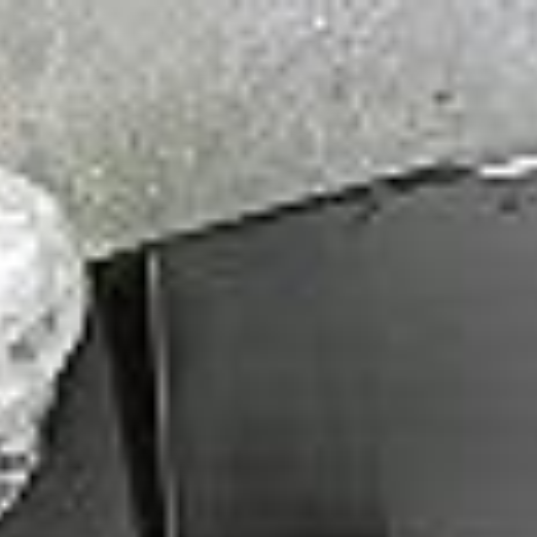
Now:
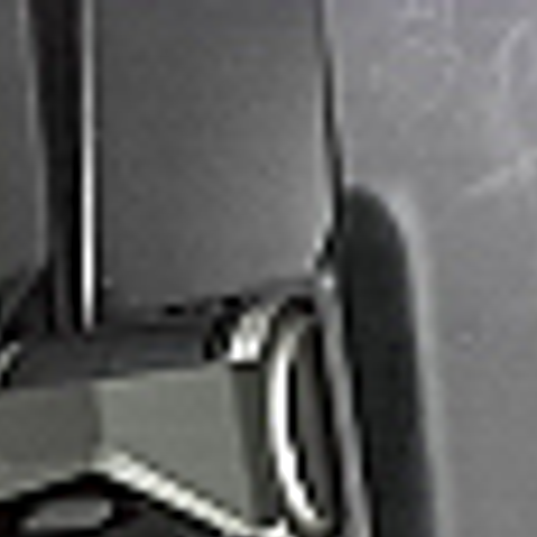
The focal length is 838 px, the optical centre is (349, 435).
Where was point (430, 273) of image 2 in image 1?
out of view
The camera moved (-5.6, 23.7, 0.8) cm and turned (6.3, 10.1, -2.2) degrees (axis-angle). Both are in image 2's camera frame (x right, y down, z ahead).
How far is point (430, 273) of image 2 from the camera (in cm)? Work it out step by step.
Same point in image 1: out of view, so can't triangulate
Depth: about 40.6 cm
